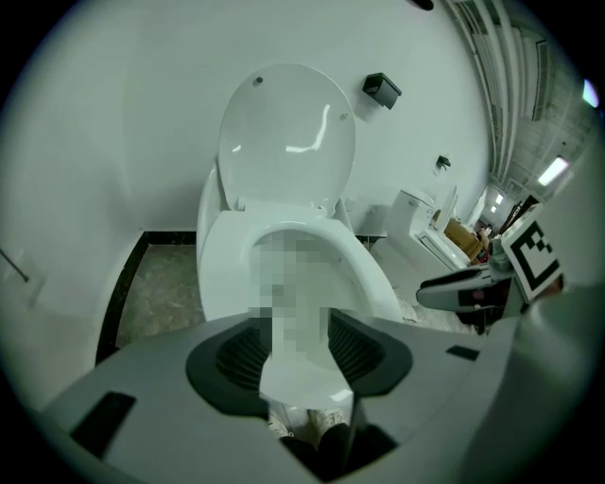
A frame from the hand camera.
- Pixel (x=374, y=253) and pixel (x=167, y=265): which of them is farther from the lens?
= pixel (x=374, y=253)
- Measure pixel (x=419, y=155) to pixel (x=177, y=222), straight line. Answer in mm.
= 1745
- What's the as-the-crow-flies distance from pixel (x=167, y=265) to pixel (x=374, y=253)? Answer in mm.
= 1375
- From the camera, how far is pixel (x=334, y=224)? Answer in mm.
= 398
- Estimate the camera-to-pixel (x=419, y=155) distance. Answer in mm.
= 853
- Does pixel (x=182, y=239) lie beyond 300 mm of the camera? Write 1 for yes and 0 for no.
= 1
